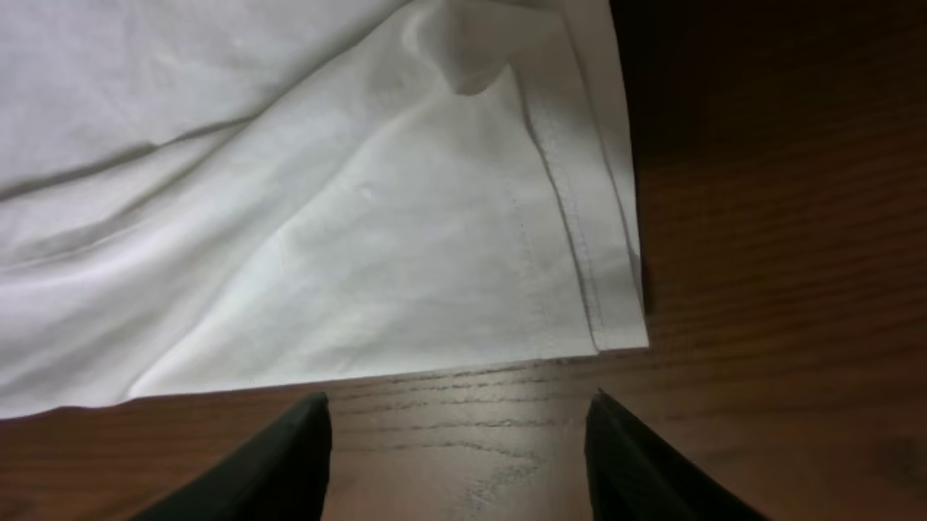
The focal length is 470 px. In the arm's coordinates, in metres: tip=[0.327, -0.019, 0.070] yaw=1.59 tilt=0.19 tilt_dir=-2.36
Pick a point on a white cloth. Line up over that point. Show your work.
White cloth: at (358, 226)
Going straight down, the gripper lands at: (489, 288)
Offset right in the picture ≈ -0.050 m
Offset up in the picture ≈ 0.022 m
Picture right, in the arm's axes = (cos(yaw), sin(yaw)) = (cos(1.59), sin(1.59)) = (-0.019, 1.000)
Picture up, in the arm's axes = (-sin(yaw), cos(yaw)) = (-1.000, -0.019)
Move = offset right × picture right + offset up × picture up = -0.050 × (-0.019, 1.000) + 0.022 × (-1.000, -0.019) = (-0.021, -0.050) m
Goal = tip + move = (0.327, -0.019) + (-0.021, -0.050) = (0.306, -0.069) m
Distance to move = √((-0.021)² + (-0.050)²) = 0.054 m
Lined up before moving (within 0.02 m)? 0.054 ≥ 0.02, so no
